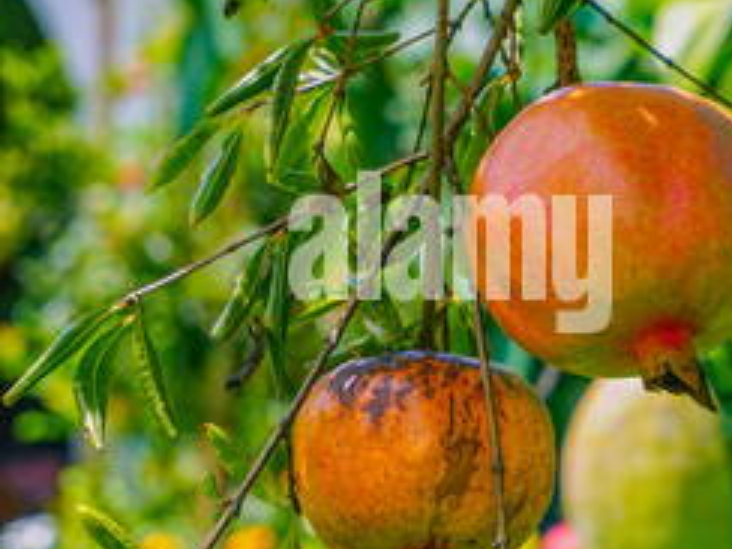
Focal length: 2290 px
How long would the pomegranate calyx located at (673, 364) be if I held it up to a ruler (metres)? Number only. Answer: 0.026
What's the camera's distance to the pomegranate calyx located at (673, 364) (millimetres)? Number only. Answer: 596
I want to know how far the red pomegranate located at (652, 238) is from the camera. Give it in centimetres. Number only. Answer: 58.9
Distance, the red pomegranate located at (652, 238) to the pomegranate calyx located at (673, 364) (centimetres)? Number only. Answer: 3.4
